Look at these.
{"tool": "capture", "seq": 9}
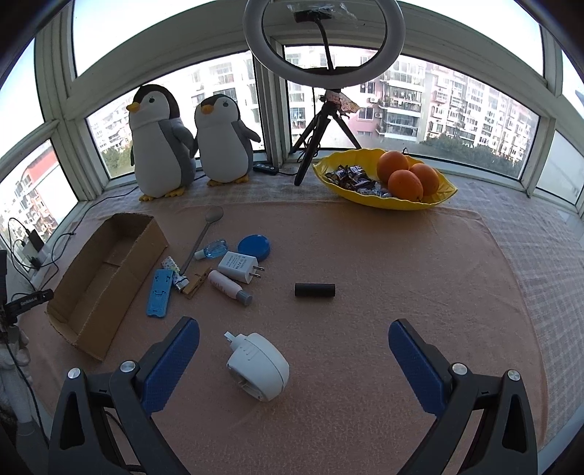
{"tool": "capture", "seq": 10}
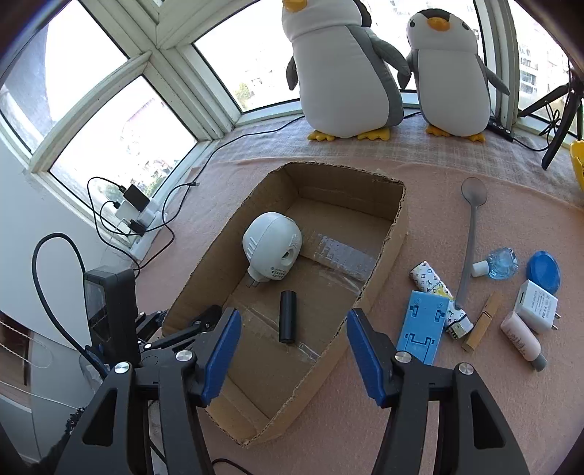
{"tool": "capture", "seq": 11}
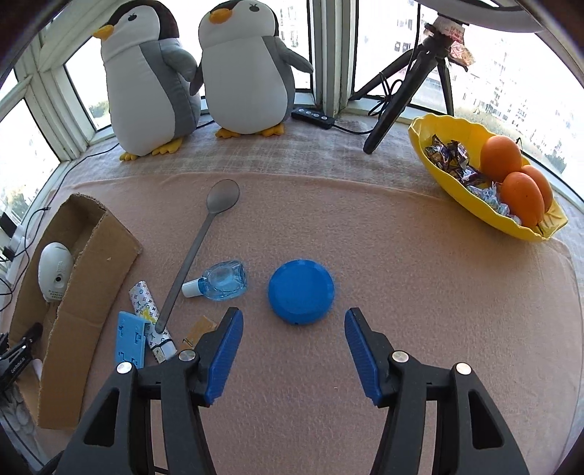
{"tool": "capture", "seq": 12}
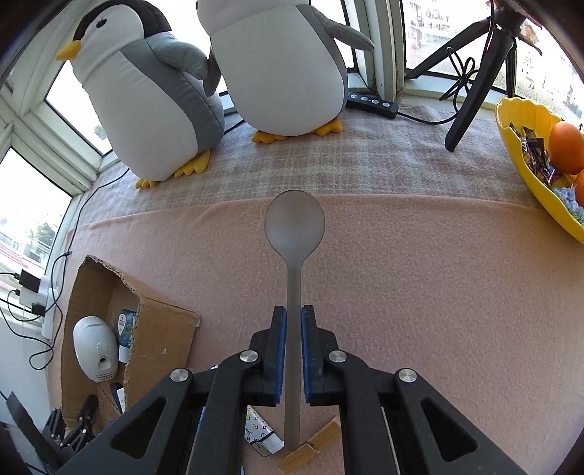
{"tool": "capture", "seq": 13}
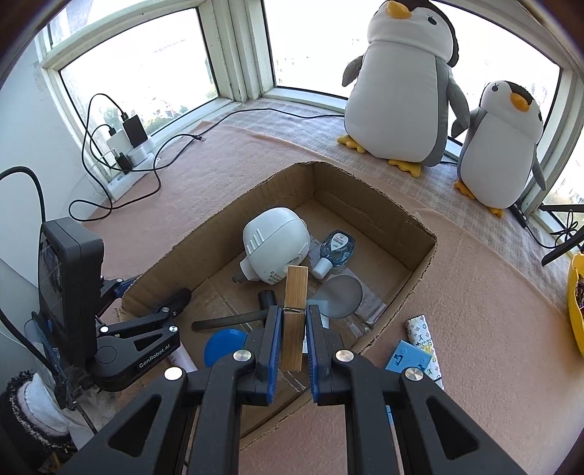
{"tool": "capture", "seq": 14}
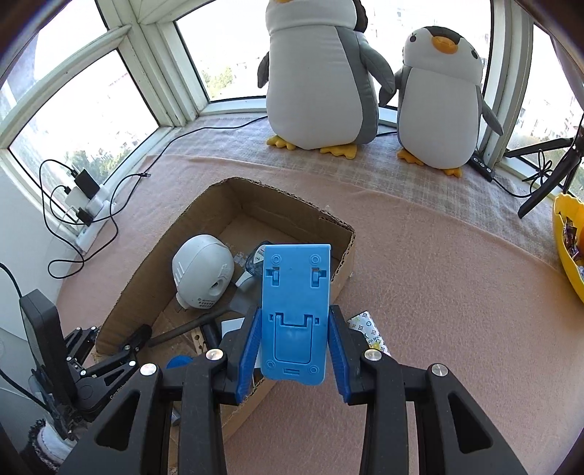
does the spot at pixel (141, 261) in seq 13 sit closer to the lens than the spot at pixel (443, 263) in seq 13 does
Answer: no
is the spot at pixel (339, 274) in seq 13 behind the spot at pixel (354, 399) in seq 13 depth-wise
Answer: yes
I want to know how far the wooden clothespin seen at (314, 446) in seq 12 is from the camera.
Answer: 10.9 cm
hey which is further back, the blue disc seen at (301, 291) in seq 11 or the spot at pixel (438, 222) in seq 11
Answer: the spot at pixel (438, 222) in seq 11
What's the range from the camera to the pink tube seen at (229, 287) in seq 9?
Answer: 28.6 cm
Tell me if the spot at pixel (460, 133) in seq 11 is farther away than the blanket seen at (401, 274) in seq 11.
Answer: yes
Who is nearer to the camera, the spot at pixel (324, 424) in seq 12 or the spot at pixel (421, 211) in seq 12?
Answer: the spot at pixel (324, 424) in seq 12
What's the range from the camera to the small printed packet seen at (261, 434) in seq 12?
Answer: 12.0 cm
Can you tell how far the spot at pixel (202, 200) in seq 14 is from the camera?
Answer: 23.1 cm
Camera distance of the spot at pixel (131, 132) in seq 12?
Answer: 19.2 cm
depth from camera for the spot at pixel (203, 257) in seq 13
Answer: 21.8 cm
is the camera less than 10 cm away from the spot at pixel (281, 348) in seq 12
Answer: yes
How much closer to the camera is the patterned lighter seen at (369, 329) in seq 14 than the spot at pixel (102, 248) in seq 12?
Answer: 9.1 cm
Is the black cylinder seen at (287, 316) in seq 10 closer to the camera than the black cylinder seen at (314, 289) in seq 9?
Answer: yes
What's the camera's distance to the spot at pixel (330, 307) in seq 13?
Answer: 18.6 cm
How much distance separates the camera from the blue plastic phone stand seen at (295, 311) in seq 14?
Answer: 10.9 cm
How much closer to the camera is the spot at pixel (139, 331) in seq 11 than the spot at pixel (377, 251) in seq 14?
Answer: 7.8 cm
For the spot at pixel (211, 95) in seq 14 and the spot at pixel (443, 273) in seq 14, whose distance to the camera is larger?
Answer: the spot at pixel (211, 95) in seq 14
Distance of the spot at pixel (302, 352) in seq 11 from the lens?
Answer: 15.3 cm
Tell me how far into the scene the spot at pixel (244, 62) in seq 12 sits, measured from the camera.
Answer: 14.5 cm
